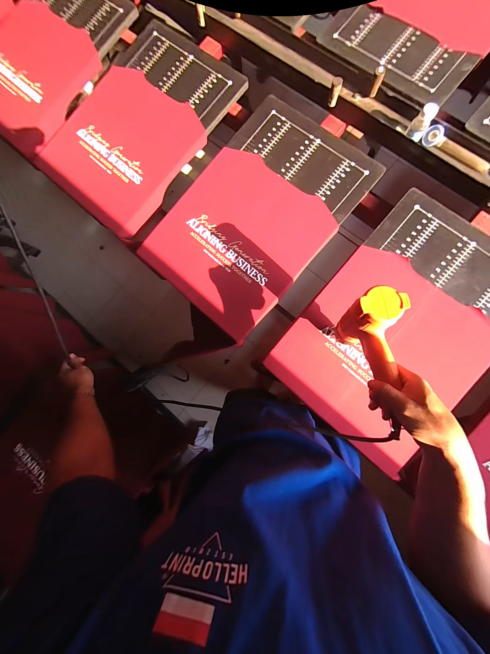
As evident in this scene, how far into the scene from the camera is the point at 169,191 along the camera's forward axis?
0.694m

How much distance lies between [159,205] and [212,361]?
998 millimetres

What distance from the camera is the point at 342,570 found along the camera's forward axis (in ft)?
0.695

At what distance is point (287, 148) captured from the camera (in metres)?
0.616

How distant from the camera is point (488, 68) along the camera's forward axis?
0.922 meters

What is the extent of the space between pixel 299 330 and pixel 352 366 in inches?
6.10

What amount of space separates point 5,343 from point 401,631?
1362mm

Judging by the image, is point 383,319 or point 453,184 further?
point 453,184

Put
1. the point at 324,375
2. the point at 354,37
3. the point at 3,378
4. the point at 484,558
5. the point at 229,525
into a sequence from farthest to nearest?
the point at 3,378, the point at 354,37, the point at 324,375, the point at 484,558, the point at 229,525

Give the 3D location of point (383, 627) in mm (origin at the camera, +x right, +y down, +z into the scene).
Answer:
(110, 237, 173)

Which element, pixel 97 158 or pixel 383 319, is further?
pixel 97 158

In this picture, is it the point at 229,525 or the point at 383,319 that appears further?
the point at 383,319

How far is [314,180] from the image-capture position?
59.9cm

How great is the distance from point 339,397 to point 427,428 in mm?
270

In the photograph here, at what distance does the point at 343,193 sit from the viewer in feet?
1.923

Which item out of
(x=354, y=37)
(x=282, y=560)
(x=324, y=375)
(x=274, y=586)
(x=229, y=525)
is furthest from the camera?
(x=354, y=37)

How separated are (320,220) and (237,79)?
510mm

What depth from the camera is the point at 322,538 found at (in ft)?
0.799

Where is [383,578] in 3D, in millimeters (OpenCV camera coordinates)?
(133, 240, 210)

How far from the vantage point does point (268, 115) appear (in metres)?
0.630

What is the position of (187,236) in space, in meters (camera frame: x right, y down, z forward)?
(-0.161, -0.256, 0.619)

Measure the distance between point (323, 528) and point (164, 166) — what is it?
35.23 inches

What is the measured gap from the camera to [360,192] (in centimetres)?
58.3
